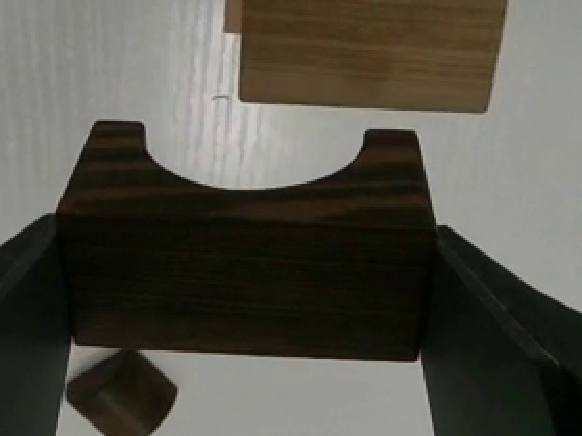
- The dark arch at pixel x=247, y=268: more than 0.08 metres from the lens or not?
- yes
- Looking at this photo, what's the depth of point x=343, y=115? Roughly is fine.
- Approximately 27 centimetres.
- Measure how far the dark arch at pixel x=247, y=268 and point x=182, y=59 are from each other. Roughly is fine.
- Roughly 15 centimetres in a straight line.
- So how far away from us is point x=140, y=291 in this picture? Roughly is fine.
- It's roughly 13 centimetres from the lens.
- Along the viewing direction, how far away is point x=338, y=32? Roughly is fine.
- Roughly 18 centimetres from the viewpoint.
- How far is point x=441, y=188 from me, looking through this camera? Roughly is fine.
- About 29 centimetres.
